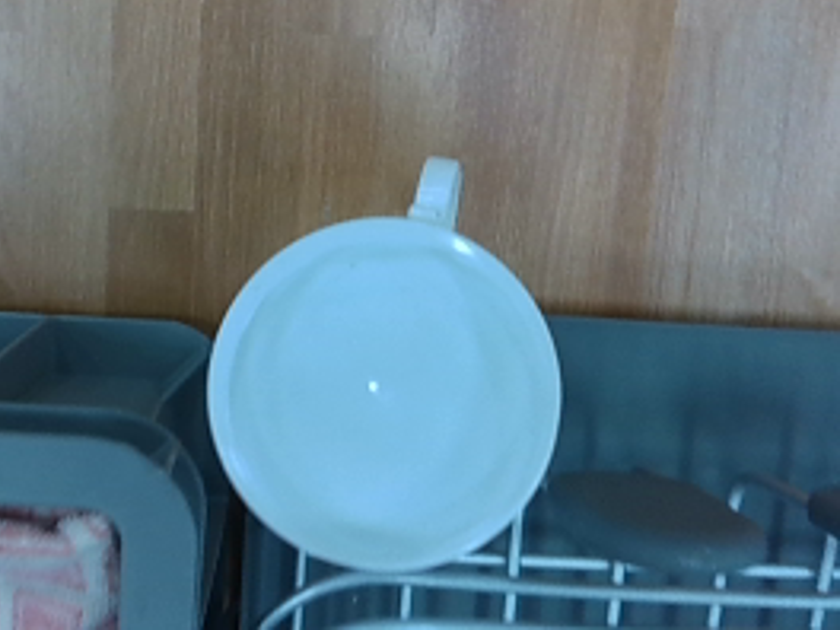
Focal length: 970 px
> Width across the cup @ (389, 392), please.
6.5 cm
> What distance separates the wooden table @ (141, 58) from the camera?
30.3 cm
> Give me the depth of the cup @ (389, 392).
19.1 cm
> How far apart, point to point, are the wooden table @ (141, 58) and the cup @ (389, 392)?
15.9 cm
